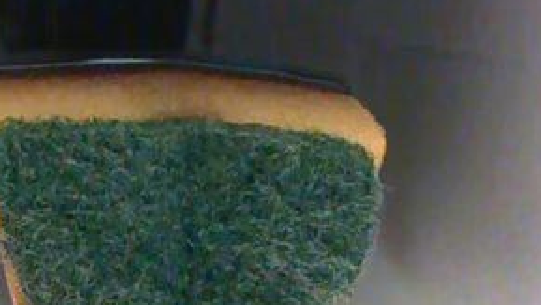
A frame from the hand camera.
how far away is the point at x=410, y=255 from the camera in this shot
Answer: 4.7 in
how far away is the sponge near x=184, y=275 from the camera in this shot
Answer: 3.3 in
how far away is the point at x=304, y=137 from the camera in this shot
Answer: 3.4 in
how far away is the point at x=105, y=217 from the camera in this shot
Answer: 3.1 in
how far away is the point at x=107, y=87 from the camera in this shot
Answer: 3.3 in
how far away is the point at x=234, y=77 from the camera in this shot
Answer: 3.6 in
